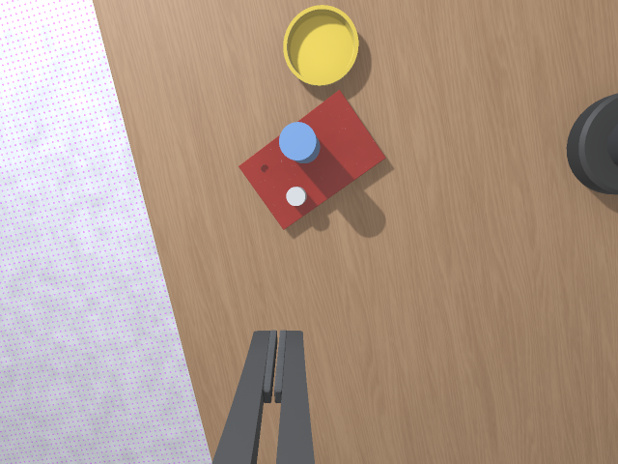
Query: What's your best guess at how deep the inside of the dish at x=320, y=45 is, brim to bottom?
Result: 0.9 cm
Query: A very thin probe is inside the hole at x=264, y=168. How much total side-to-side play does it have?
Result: 0.8 cm
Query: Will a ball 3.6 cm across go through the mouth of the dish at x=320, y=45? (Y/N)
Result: Y
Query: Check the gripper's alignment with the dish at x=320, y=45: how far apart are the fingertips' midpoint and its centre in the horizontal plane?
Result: 17.6 cm
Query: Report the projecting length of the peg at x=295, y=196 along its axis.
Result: 1.3 cm
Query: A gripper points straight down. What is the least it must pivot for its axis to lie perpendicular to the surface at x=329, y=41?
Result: 0°
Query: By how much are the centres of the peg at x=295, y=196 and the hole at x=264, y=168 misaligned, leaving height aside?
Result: 4.2 cm
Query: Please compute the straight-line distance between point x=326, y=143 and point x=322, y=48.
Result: 8.7 cm
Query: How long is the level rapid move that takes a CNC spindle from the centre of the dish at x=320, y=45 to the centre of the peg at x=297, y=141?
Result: 9.1 cm
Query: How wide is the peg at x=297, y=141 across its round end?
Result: 3.1 cm
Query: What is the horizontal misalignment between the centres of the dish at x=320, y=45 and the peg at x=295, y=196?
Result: 13.8 cm
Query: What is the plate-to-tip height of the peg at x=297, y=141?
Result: 4.9 cm
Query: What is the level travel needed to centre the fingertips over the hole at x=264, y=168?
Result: 8.6 cm
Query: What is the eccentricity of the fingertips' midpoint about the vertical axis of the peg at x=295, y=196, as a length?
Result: 4.6 cm
